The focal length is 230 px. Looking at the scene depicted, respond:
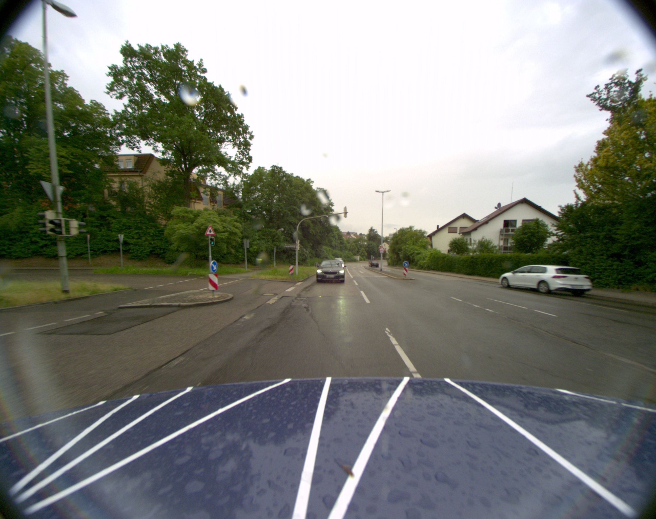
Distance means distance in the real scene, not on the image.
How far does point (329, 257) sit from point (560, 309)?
2229 inches

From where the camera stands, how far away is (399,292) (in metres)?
11.2

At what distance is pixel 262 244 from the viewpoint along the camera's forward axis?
3300 cm

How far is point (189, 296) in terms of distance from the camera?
9.28 meters

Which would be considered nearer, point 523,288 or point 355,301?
point 355,301

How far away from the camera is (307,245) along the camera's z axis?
142ft

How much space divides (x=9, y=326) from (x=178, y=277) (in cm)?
1094

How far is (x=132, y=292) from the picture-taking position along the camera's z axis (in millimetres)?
10602

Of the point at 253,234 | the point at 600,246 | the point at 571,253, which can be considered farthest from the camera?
the point at 253,234

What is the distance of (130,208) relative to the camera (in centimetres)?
3111

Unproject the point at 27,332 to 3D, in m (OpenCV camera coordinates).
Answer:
(-6.88, 1.59, 5.25)

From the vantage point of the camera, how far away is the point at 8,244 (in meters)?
18.4

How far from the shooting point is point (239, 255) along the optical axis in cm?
3027

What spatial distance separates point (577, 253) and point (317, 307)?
1662cm

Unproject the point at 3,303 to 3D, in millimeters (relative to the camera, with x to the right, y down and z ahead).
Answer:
(-9738, 1232, 6896)

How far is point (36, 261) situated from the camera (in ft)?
63.7

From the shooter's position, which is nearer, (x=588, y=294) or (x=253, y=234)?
(x=588, y=294)

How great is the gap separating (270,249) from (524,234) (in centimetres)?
3393

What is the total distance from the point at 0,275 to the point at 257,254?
21.0m

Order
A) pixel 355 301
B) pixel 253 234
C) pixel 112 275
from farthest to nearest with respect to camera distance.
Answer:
pixel 253 234
pixel 112 275
pixel 355 301

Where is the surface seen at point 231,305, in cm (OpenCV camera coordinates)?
(-359, 159, 844)

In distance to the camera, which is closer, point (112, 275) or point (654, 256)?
point (654, 256)

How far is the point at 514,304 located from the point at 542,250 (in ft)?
88.0
